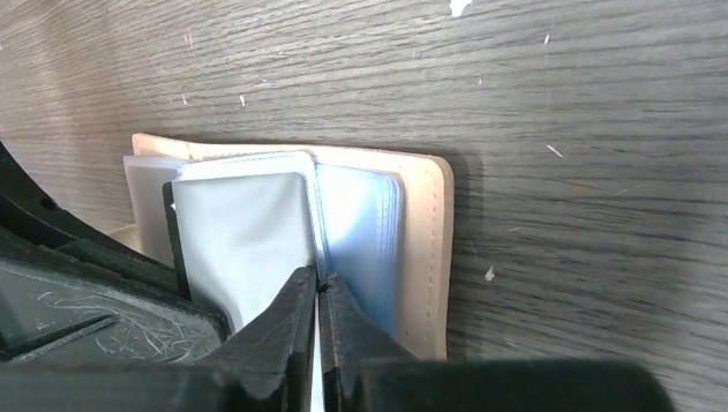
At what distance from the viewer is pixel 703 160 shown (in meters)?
0.088

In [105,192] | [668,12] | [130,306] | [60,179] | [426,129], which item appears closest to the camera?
[668,12]

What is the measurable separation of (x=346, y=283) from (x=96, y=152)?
174 millimetres

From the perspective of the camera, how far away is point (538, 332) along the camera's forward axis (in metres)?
0.115

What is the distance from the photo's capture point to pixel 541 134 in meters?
0.104

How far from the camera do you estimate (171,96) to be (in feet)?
0.608

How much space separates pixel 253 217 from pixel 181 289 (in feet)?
0.140

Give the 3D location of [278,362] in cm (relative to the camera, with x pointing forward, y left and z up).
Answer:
(7.9, 1.4, -2.5)

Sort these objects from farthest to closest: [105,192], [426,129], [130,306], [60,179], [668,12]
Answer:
1. [60,179]
2. [105,192]
3. [130,306]
4. [426,129]
5. [668,12]

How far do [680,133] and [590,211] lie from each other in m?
0.021

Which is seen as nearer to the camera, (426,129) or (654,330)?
(654,330)

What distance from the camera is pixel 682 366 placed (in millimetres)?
98

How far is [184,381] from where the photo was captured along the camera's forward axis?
0.033 m

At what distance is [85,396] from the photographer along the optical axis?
0.031 meters

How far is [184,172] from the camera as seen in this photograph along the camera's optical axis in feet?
0.568

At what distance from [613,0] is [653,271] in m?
0.050

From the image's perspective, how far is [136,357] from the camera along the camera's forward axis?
0.157m

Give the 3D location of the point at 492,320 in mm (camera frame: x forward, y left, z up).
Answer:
(122, -31, -28)

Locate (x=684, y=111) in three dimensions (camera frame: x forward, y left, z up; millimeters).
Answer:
(88, -54, 16)

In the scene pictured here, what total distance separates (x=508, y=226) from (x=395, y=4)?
0.186 ft

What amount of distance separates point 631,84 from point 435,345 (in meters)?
0.073

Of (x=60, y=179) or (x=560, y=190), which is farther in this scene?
(x=60, y=179)

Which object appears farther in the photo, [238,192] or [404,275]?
[238,192]
